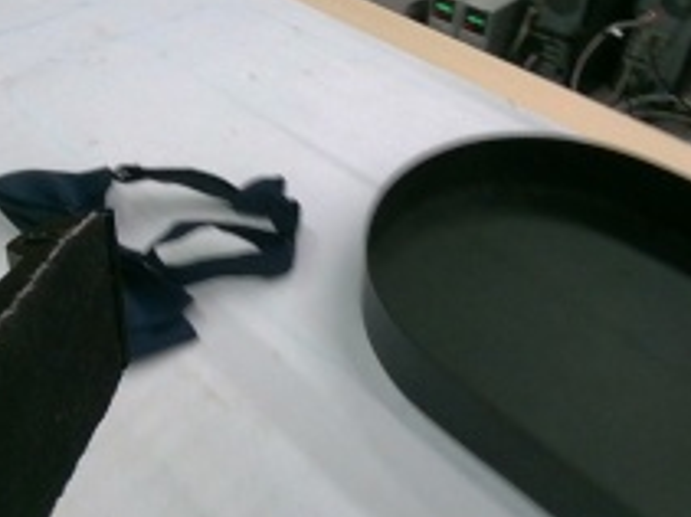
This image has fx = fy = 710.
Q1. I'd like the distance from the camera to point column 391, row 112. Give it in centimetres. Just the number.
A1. 38.6

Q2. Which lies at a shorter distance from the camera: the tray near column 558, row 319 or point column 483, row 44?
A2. tray near column 558, row 319

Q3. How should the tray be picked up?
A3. Grip it by the raised rim.

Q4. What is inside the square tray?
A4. The tray has rounded ends rather than a square shape, and it looks empty.

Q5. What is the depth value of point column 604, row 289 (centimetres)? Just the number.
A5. 29.3

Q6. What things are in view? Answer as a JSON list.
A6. ["black tray", "dark blue fabric item with a strap", "white surface", "electronic equipment", "cables", "dark gripper jaw"]

